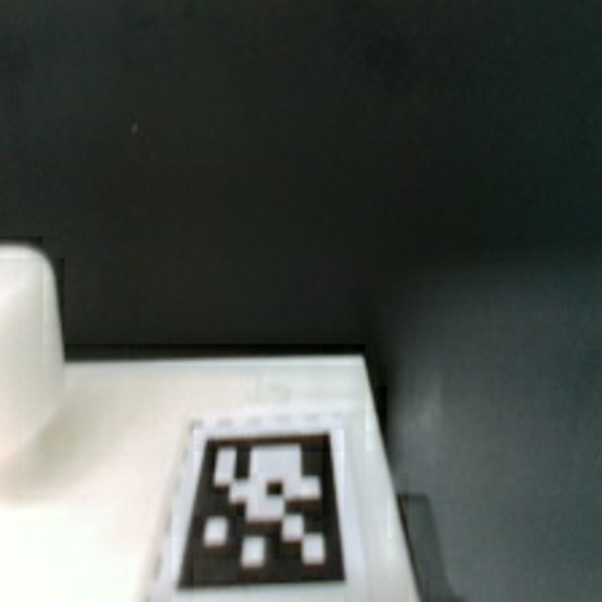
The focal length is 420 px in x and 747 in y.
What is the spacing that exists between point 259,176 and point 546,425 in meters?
0.07

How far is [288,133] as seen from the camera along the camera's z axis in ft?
0.26

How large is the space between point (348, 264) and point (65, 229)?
0.179ft

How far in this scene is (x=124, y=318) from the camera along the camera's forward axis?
8.5cm

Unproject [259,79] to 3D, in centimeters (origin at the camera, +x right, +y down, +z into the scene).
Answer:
(-0.8, -2.2, 7.8)

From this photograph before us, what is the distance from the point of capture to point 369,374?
8.9 centimetres

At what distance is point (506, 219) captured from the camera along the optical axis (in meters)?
0.08

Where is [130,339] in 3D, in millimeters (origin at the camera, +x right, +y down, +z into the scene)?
(-35, 5, 86)

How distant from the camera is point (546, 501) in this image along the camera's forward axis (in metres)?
0.10

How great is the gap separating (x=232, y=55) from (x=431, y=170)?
0.04m

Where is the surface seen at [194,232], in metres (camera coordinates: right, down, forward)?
(-0.021, -0.007, 0.082)

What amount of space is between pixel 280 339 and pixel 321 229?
15mm

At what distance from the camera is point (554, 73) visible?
0.08m

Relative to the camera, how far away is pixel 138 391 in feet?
0.25

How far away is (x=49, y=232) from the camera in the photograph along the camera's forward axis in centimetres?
8.1

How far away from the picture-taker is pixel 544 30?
78 millimetres

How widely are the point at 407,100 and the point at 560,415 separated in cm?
5.2
